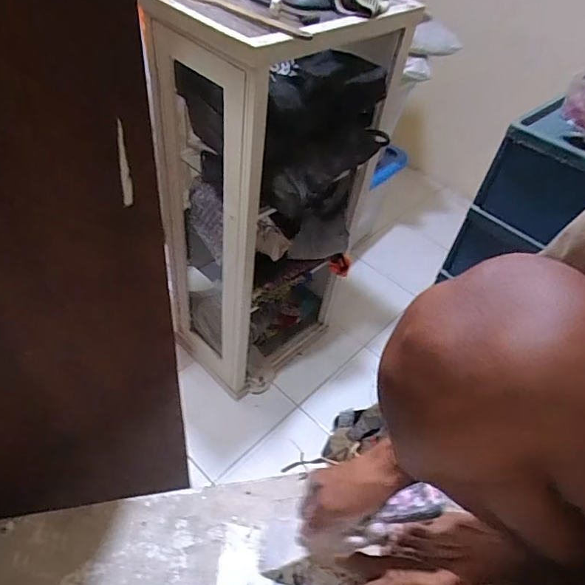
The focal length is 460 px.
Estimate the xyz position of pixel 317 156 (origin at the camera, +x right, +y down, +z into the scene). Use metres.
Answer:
(0.058, -0.314, 1.077)

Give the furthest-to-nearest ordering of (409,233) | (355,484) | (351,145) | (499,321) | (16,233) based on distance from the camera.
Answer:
1. (409,233)
2. (351,145)
3. (16,233)
4. (355,484)
5. (499,321)

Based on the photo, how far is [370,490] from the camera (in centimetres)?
41.0

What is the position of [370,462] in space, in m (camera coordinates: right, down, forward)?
(0.070, 0.154, 0.420)

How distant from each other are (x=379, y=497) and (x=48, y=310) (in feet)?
1.374

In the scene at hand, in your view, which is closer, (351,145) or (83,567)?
(83,567)

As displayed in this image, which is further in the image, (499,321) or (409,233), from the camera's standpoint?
(409,233)

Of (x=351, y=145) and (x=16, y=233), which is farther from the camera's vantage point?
(x=351, y=145)

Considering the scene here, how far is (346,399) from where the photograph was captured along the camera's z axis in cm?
168.5

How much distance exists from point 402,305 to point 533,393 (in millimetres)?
1902

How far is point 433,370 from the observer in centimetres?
20.4

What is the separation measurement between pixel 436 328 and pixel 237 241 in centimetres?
96.3

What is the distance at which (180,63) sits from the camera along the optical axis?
0.962 meters

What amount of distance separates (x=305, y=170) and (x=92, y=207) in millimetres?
673

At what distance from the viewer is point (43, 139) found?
42.3cm

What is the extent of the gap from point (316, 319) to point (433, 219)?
0.999 m

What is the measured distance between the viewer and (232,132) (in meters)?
0.935

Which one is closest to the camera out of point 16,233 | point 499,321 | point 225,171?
point 499,321

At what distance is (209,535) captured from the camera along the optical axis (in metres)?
0.482

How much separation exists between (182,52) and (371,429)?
3.745 feet

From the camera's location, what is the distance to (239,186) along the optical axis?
40.76 inches

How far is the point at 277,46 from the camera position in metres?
0.790

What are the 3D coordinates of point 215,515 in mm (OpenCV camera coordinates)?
(-84, 243, 496)
